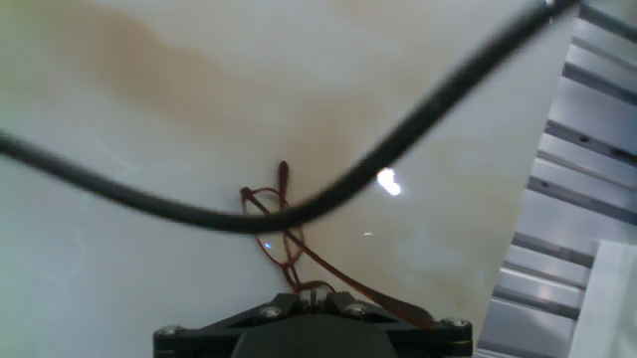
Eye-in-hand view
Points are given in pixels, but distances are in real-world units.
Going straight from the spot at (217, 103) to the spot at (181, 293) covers 11 cm.
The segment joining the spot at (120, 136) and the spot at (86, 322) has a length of 11 cm.
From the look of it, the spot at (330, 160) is 27 cm from the camera.
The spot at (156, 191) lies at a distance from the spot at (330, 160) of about 10 cm.
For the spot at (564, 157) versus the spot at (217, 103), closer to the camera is the spot at (217, 103).
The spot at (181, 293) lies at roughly 26 cm from the camera.
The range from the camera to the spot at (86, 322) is 25 cm.
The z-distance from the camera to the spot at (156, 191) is 25 cm.
